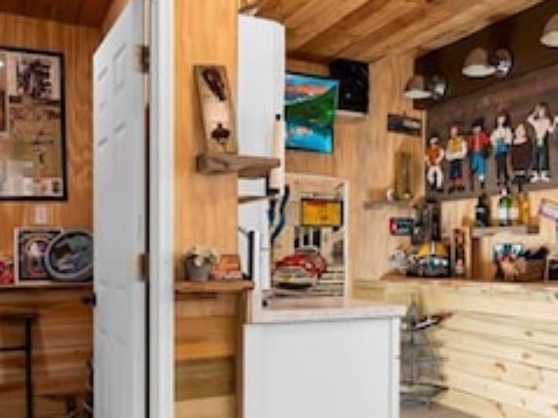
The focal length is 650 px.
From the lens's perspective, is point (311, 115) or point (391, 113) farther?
point (391, 113)

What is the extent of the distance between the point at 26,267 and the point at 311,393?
7.98 ft

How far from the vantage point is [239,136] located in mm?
2564

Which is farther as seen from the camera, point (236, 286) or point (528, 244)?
point (528, 244)

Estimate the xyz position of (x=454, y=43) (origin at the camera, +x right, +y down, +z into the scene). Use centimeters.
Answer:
(127, -116, 466)

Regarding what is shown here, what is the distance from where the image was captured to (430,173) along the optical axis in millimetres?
4852

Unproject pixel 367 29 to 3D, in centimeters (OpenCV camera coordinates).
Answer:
(62, -118, 447)

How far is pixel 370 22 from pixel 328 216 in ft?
4.46

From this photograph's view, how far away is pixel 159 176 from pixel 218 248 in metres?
0.31

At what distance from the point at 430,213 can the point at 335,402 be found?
2.72 metres

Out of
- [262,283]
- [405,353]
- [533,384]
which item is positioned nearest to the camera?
[262,283]

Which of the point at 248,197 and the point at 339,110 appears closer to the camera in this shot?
the point at 248,197

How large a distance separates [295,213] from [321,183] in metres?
0.33

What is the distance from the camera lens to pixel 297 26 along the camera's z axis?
449 cm

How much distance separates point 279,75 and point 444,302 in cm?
253

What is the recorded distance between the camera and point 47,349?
412 cm

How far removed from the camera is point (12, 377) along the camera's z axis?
159 inches

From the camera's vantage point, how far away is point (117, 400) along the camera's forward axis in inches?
102

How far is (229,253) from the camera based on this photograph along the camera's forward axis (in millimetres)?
2357

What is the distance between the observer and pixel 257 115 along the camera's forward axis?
2.62 m

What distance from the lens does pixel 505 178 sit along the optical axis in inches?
163

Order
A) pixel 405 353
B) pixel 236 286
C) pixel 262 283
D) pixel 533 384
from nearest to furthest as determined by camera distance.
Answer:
pixel 236 286, pixel 262 283, pixel 533 384, pixel 405 353

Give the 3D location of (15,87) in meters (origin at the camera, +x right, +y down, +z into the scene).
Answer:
(-1.53, -0.69, 4.25)
